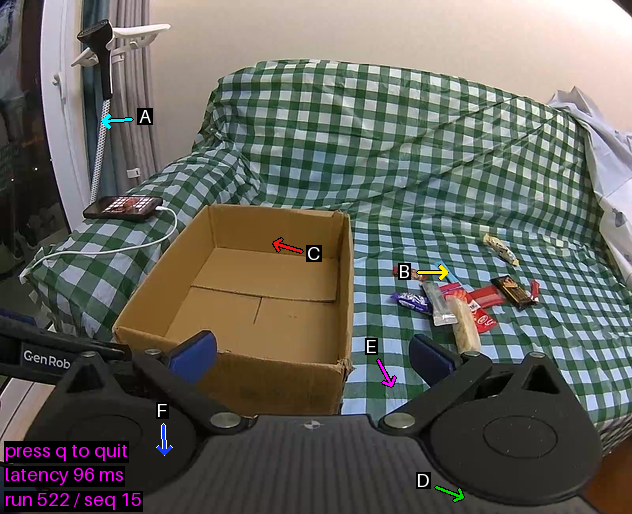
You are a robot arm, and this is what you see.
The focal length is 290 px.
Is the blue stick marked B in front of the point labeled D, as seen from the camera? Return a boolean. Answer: false
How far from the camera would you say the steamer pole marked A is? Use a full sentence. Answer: From where the picture was taken, the steamer pole marked A is about 0.631 m away.
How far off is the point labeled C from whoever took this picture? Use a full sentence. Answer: Judging by eye, the point labeled C is 0.596 m from the camera.
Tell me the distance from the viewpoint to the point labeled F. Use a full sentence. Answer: The point labeled F is at a depth of 0.042 m.
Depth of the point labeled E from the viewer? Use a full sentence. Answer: The point labeled E has a depth from the camera of 0.380 m.
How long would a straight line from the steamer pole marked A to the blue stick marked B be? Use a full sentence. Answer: The real-world distance between the steamer pole marked A and the blue stick marked B is approximately 1.008 m.
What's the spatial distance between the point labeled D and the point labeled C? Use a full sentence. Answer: A straight line from the point labeled D to the point labeled C would be 0.578 m long.
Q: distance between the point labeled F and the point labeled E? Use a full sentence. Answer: The actual distance between the point labeled F and the point labeled E is close to 0.389 m.
